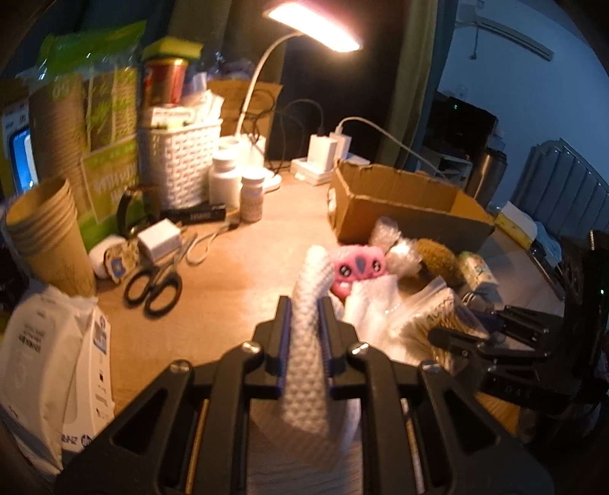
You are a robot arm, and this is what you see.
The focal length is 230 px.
Query: Need the camera-distance difference: pixel (445, 168) minus pixel (483, 202). Round it. Say it as you would aloud.
Result: seventy-nine centimetres
Query: Is pixel (367, 147) or pixel (312, 267) the nearer one?
Result: pixel (312, 267)
Query: Give the 3D distance separating pixel (446, 328) and pixel (312, 267). Round it. Say it as you would aloud.
Result: thirteen centimetres
Query: Estimate depth: pixel (300, 324). Round it. Say it as you would aloud.
Result: eleven centimetres
Query: what depth is pixel (283, 254) at
Round it. Say it as you would aloud.
Result: twenty-six centimetres
Query: the depth at pixel (446, 328)? Round it. Say it as you would aloud.
Result: fifteen centimetres
Query: Quick check: how far is pixel (483, 202) from pixel (283, 254)? Round it. Say it as you would aloud.
Result: fifty-two centimetres
Query: What's the 3D distance pixel (445, 168) to pixel (367, 147)? Round it. Say it as you would aloud.
Result: sixty-six centimetres
